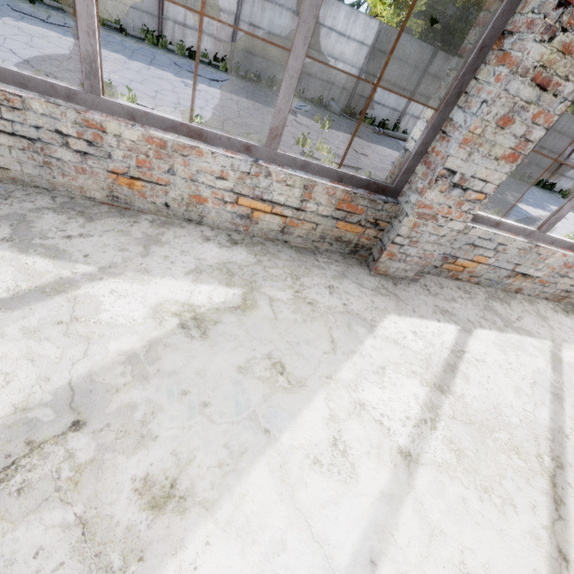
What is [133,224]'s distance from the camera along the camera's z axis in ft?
8.13

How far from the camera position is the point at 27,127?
209 cm

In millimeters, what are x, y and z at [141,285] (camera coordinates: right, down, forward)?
(-1011, -12, 2067)

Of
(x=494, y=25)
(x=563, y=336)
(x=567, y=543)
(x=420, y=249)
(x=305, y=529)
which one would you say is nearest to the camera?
(x=305, y=529)

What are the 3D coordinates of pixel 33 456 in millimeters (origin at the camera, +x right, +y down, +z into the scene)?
(-1073, 718, 1257)

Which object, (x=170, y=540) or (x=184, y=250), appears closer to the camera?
(x=170, y=540)

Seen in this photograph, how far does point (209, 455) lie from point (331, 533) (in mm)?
682

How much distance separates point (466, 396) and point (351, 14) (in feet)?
54.2

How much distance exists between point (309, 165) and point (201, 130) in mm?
918

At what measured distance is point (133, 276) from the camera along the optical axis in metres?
2.10

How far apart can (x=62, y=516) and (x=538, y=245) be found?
177 inches

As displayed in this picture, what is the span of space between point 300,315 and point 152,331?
1067mm

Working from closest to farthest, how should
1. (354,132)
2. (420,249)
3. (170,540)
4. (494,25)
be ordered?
(170,540)
(494,25)
(420,249)
(354,132)

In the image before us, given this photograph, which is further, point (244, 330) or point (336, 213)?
point (336, 213)

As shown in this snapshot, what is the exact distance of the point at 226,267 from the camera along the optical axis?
8.12ft

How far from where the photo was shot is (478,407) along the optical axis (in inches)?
90.1

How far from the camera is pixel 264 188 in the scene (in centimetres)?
257

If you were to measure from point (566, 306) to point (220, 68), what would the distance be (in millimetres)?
15089

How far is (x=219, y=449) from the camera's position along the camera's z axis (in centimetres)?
151

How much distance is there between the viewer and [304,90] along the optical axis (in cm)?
1475

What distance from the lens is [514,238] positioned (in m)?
3.25

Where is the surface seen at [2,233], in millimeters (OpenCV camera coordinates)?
(-1909, -356, 1992)

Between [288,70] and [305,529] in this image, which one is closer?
[305,529]
